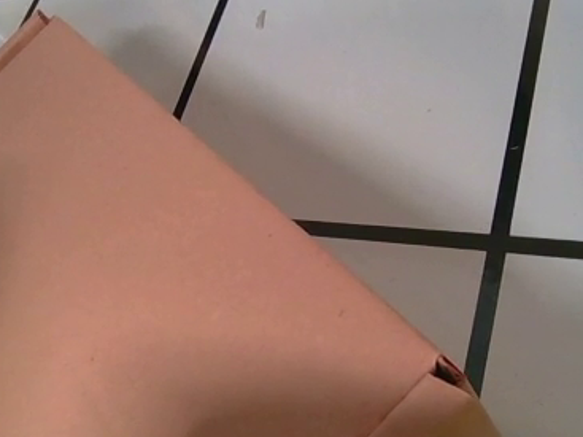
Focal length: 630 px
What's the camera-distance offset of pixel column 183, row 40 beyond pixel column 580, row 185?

0.078m

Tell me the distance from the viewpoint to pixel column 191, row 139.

0.128m

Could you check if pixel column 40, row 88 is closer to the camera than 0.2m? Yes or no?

yes

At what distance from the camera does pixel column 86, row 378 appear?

0.109m

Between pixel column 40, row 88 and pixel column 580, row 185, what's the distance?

0.127m

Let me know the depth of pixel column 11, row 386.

0.115m

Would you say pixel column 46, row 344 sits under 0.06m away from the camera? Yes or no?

no

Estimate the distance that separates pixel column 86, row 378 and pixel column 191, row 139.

0.051m

